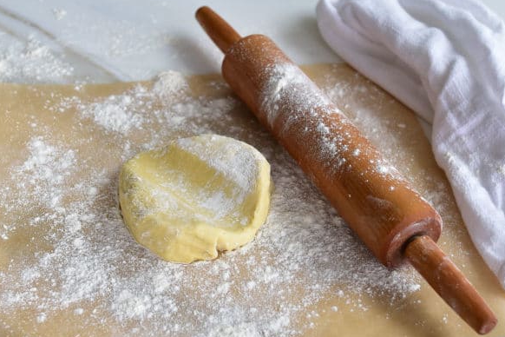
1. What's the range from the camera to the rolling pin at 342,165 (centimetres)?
Around 80.5 cm.
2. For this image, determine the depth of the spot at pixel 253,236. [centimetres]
Depth: 81.3 cm.
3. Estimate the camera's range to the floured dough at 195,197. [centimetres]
Roughly 81.7 cm from the viewpoint.
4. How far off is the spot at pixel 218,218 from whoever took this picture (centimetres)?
About 80.3 cm.
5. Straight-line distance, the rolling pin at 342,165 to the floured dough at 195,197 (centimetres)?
Straight line: 12.2 cm.
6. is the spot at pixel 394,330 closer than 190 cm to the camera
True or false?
true
